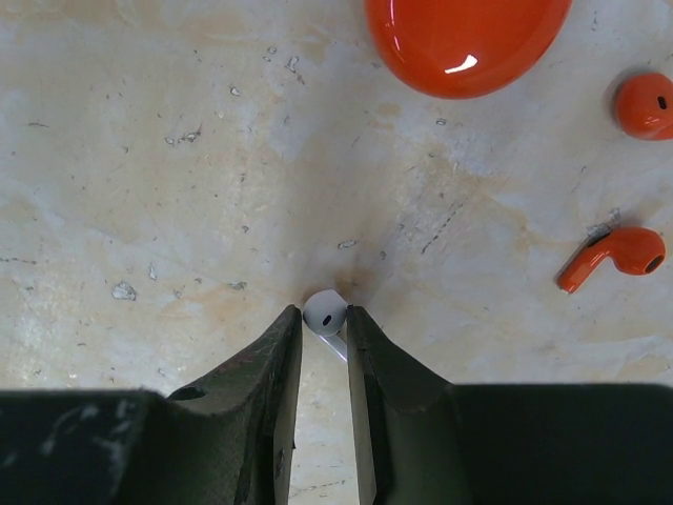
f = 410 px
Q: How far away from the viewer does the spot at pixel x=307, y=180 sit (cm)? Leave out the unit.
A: 13.2
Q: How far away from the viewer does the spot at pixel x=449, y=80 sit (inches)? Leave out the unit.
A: 4.0
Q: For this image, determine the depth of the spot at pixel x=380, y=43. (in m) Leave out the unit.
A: 0.102
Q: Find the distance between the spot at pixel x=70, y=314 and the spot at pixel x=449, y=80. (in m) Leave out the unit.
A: 0.157
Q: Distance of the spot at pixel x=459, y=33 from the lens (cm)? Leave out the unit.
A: 9.6
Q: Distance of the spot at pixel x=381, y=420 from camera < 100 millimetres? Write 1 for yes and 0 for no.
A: 1
